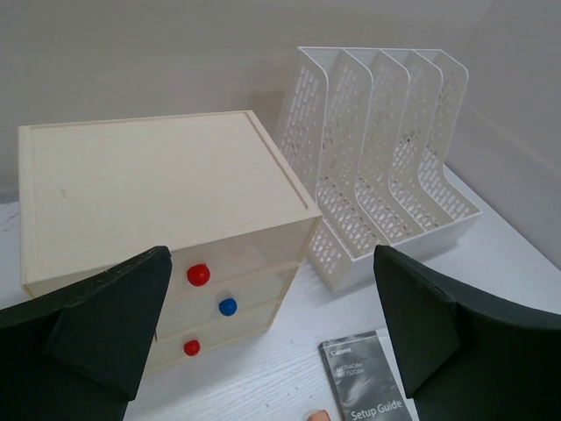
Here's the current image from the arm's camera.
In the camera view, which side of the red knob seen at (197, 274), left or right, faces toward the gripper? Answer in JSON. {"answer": "right"}
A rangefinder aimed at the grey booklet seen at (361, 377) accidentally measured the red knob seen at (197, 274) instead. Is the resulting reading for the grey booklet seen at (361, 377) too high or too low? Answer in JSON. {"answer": "too low"}
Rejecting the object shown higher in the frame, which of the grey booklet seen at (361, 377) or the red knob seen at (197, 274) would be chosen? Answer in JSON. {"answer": "the grey booklet"}
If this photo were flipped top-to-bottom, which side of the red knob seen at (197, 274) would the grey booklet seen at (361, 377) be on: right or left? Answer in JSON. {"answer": "right"}
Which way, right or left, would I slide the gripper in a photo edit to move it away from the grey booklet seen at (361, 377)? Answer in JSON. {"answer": "left"}
